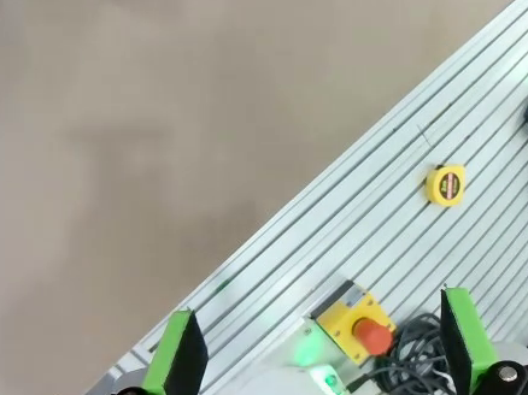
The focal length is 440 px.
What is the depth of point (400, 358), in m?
0.621
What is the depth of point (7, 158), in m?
0.294
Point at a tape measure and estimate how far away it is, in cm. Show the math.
Location: (446, 181)
Opposite edges: (445, 165), (445, 205)
Apparent size = 205 - 165 = 40 px
Physical size ≈ 5.7 cm
Distance from the camera = focal length · physical size / apparent size = 440 · 5.7 / 40 = 62.7 cm
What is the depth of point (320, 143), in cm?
40.3
